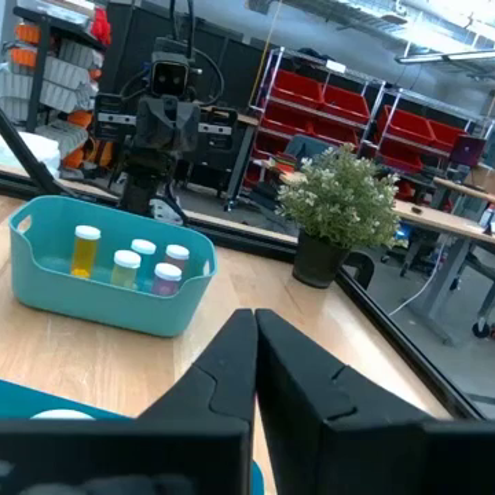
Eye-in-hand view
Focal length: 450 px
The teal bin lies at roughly 410 millimetres from the camera.
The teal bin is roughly 179 millimetres across.
